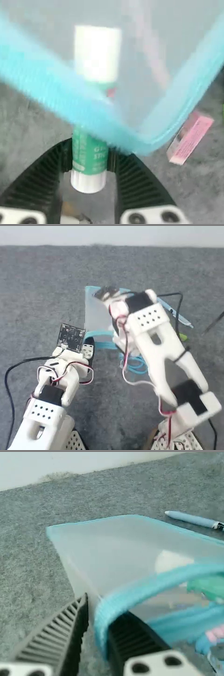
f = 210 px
**Question:** What's nearer the camera in this picture, the pink eraser near [189, 137] or the glue stick near [88, 170]?
**Answer:** glue stick

**Question:** Is the spot at [104, 192] or the spot at [129, 184] the nearer one?
**Answer:** spot at [129, 184]

**Question:** Work out which of the spot at [125, 36] and the spot at [123, 141] is closer to the camera.
**Answer:** spot at [123, 141]

